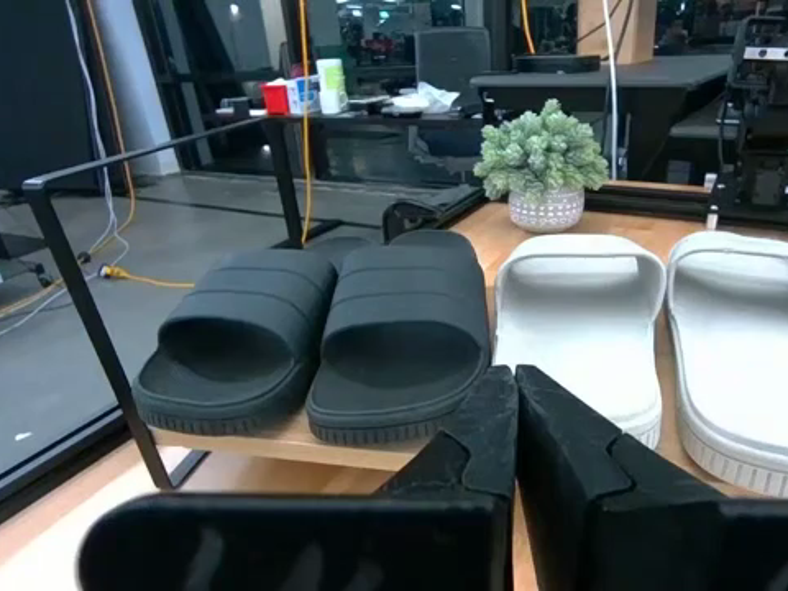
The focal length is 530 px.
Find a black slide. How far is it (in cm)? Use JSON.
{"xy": [404, 353], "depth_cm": 27.8}
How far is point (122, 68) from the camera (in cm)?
345.4
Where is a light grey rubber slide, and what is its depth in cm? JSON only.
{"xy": [780, 432], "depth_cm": 22.5}
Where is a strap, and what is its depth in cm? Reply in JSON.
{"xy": [723, 243], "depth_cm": 34.4}
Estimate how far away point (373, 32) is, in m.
3.296
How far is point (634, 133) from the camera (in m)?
1.000
